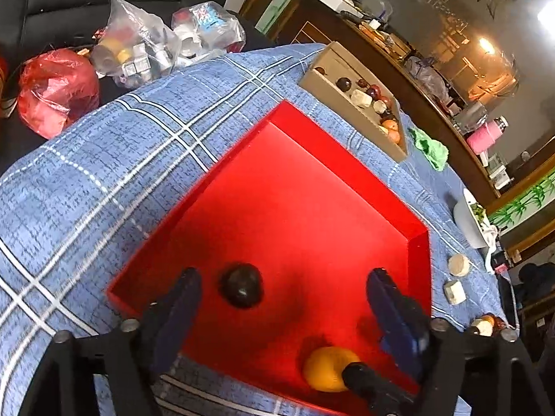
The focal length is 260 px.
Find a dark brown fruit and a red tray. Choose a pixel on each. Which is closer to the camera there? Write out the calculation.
Dark brown fruit: pixel (242, 283), depth ≈ 13.9 cm
Red tray: pixel (289, 205), depth ≈ 22.7 cm
Depths: 13.9 < 22.7
Closer: dark brown fruit
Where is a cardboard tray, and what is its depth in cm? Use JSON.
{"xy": [339, 62], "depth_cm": 56.1}
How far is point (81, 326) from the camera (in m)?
0.090
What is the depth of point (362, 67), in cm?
56.5
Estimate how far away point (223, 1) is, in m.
0.932
